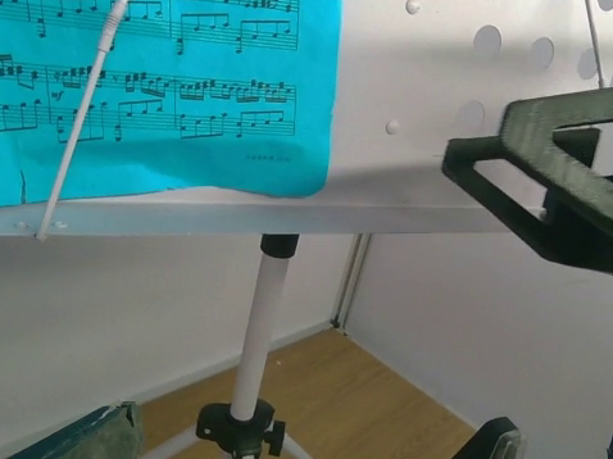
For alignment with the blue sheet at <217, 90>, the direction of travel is left.
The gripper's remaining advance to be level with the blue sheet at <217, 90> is 0.172 meters.
